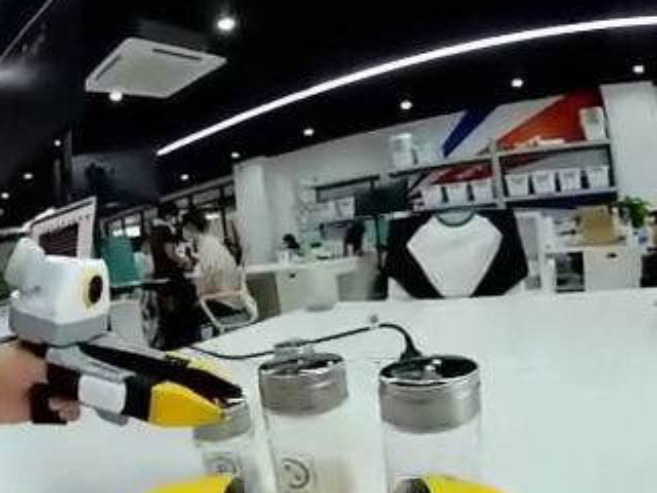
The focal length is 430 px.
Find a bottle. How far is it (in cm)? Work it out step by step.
Pixel: (304, 387)
Endpoints: (272, 453), (348, 445)
Span in pixels = sqrt((348 - 272)^2 + (453 - 445)^2) = 76 px
Actual span: about 4.6 cm
Depth = focal length * actual span / span in pixels = 430 * 4.6 / 76 = 26.0 cm
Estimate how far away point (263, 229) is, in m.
5.71
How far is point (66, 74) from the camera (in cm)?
69.2
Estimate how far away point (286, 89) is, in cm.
423.0
